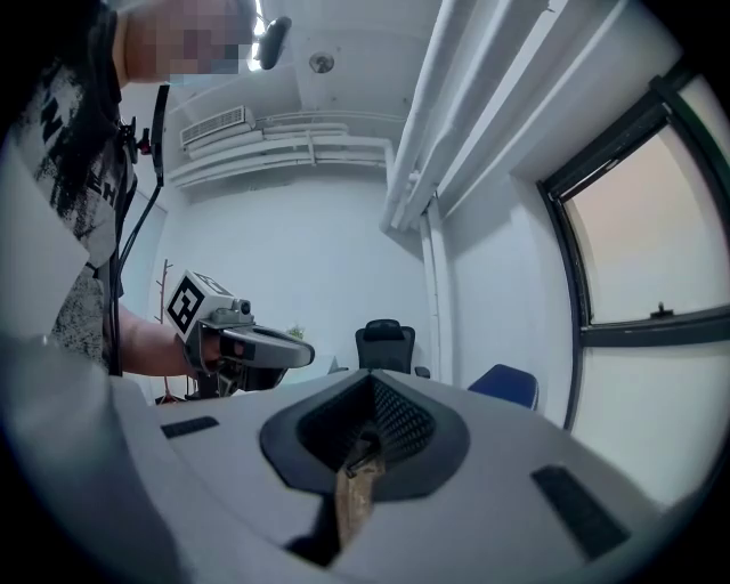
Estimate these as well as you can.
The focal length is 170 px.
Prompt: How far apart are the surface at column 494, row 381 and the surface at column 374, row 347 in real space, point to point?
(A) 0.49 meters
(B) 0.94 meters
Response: B

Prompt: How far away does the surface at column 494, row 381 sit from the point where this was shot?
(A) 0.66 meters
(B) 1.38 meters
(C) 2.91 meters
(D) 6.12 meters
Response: A

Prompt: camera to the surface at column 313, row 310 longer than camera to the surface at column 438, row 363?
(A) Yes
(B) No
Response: A

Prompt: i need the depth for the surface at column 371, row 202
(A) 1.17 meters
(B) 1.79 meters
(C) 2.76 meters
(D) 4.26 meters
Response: B

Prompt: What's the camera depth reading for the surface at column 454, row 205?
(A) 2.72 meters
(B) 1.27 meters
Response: B

